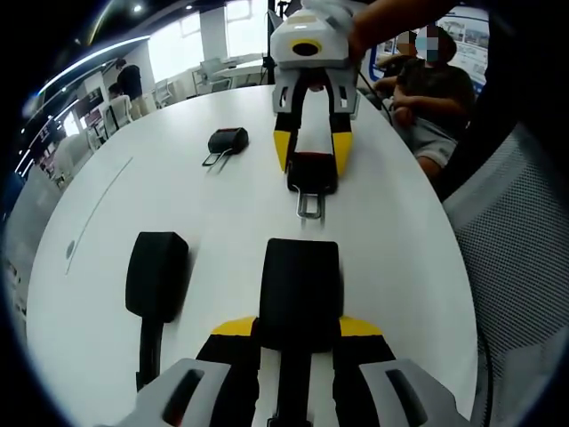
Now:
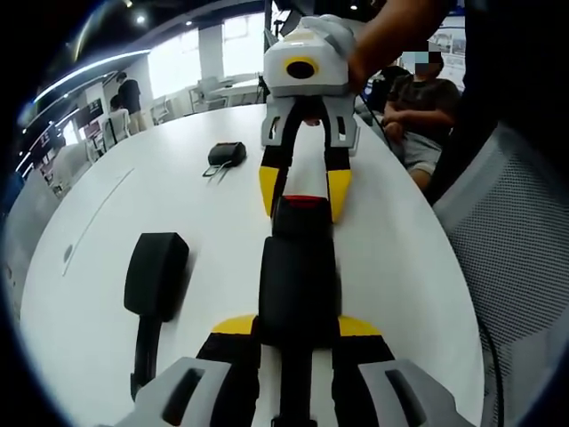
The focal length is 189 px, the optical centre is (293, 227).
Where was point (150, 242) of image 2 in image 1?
[149, 242]
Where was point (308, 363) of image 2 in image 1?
[307, 365]
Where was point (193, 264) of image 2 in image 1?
[192, 263]
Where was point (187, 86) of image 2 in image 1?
[189, 68]
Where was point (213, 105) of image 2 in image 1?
[217, 86]
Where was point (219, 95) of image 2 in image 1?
[222, 76]
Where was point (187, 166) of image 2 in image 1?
[187, 154]
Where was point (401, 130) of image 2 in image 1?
[411, 115]
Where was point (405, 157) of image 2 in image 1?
[413, 143]
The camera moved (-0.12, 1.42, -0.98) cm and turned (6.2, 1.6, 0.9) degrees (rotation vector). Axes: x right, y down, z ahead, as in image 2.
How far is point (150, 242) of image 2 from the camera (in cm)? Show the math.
Match in image 1: (149, 242)
Lens distortion: too large to triangulate
Depth by eye: about 12.4 cm
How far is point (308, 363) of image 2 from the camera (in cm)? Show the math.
Match in image 1: (307, 365)
Lens distortion: too large to triangulate
Depth by eye: about 9.6 cm
